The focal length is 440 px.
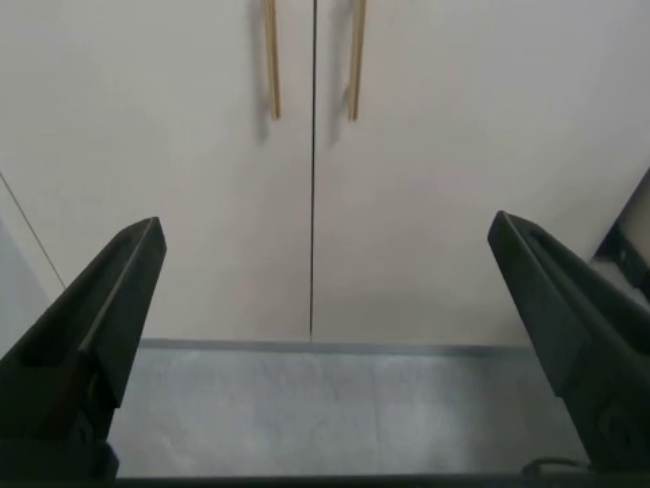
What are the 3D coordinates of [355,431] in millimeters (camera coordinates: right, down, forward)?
(50, 325, 764)

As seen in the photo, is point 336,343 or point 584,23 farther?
point 336,343

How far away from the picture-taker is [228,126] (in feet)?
1.59

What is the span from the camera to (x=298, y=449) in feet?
2.41

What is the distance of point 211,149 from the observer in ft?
1.65

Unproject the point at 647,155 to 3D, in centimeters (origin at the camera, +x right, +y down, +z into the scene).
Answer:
(37.4, -10.3, 53.7)

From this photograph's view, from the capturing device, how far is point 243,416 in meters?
0.76

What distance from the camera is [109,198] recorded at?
54.3 cm

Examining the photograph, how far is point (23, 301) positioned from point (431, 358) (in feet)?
2.31

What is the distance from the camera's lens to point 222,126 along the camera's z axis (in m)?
0.48

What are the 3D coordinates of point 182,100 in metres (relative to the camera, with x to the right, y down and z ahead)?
(-0.153, -0.151, 0.460)

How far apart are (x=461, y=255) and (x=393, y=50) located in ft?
1.03

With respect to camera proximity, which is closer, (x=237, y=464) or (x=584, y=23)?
(x=584, y=23)

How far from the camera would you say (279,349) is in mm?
854

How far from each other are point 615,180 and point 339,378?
538mm

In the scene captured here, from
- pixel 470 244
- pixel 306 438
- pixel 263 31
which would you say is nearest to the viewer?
pixel 263 31

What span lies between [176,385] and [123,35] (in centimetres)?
60.2

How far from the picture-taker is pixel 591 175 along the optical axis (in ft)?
1.82

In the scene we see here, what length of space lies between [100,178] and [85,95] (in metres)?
0.11

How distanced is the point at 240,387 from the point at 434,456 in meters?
0.35

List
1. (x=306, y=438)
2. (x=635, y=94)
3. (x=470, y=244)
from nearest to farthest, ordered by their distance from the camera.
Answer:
(x=635, y=94), (x=470, y=244), (x=306, y=438)

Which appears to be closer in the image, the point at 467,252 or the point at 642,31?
the point at 642,31

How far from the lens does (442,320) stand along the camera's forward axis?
0.74 m
